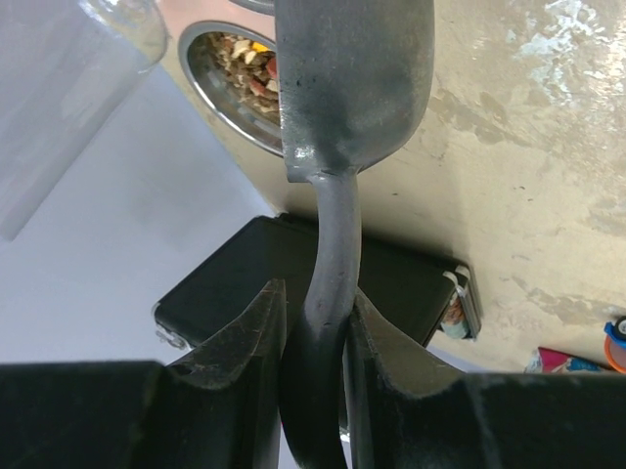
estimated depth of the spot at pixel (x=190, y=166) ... 54.1 cm
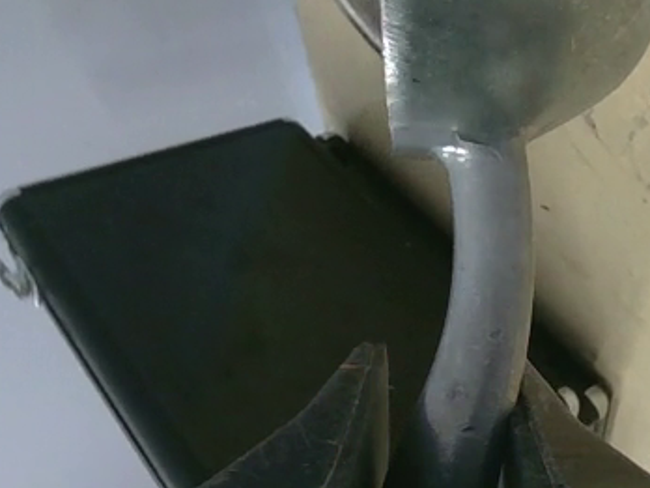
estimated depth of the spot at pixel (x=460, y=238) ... 11.8 cm
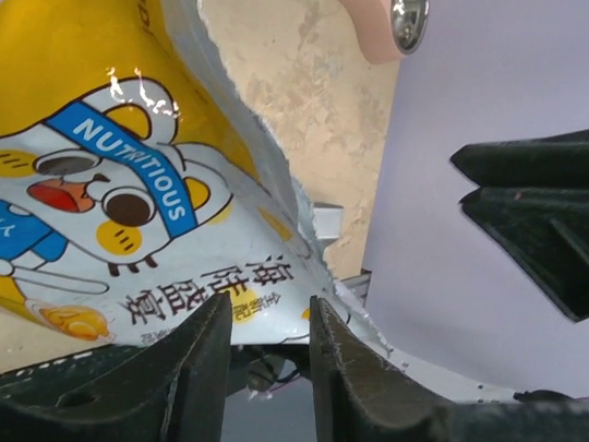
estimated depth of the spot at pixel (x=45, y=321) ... 28.3 cm
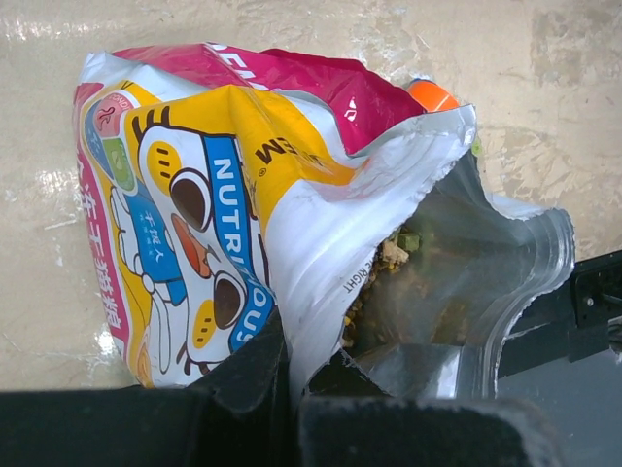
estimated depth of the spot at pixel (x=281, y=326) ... 11.2 cm
